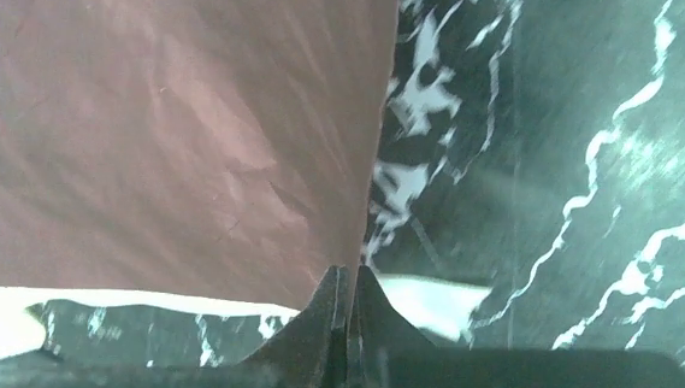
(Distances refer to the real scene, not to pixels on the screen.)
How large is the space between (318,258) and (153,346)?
0.498ft

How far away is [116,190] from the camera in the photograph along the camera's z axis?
25.0cm

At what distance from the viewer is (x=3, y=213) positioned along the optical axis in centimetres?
29.4

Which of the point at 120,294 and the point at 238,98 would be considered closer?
the point at 238,98

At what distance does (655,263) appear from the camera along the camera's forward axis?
17.4 cm

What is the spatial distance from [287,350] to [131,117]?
174 mm

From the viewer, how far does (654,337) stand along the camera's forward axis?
18.7cm

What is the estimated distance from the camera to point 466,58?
167mm

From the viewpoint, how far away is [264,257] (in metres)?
0.237

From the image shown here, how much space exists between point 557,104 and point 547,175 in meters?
0.025

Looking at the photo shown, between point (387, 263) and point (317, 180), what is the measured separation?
4.6 cm

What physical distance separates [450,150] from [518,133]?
0.024 m

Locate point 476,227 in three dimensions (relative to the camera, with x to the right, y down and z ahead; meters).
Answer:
(0.050, 0.012, 0.194)

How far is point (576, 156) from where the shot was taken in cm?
16.8

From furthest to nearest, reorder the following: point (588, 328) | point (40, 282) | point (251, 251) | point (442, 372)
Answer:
point (40, 282)
point (251, 251)
point (588, 328)
point (442, 372)

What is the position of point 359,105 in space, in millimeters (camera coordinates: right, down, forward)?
(6, -31, 186)

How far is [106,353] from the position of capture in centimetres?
33.9

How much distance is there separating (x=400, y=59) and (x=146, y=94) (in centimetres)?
10.9

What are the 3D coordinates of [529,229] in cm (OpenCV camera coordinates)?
(6.7, 1.3, 18.6)

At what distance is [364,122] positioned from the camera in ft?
0.619

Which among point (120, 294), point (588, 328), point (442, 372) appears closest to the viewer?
point (442, 372)

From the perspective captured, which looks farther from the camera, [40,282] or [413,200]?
[40,282]

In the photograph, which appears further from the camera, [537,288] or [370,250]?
[370,250]
